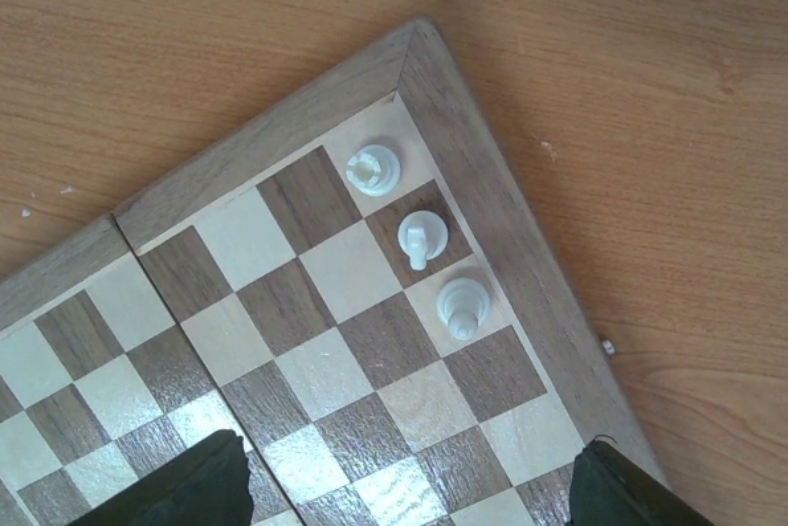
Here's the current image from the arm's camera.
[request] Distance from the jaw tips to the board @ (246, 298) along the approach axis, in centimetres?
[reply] 11 cm
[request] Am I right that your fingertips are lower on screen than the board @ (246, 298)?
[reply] yes
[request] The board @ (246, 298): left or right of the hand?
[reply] left
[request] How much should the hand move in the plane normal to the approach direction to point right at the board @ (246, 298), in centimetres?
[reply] 7 cm to the left; 2 cm down
